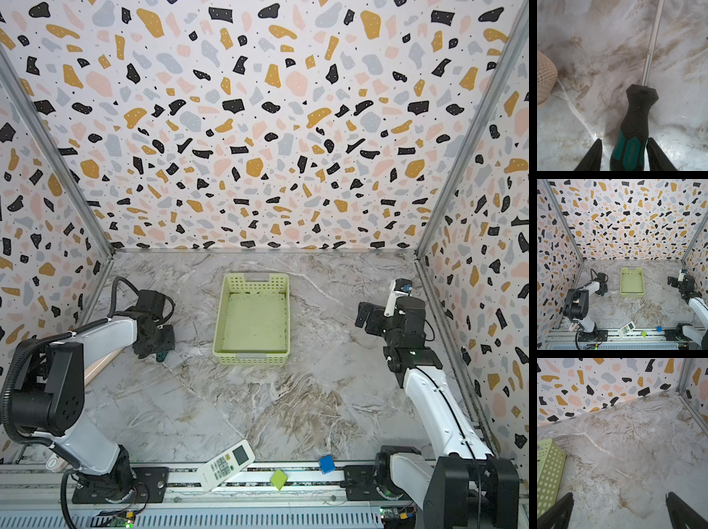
Find the depth of the screwdriver located at (x=636, y=112). [m] Answer in JSON. Answer: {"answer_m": 0.082}
The screwdriver located at (x=636, y=112) to the point at (x=546, y=109), how far, in m? Answer in JSON. Answer: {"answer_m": 0.103}
Now find how far the point at (x=669, y=127) is from the point at (x=567, y=56). [m] Answer in JSON. Answer: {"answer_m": 0.132}
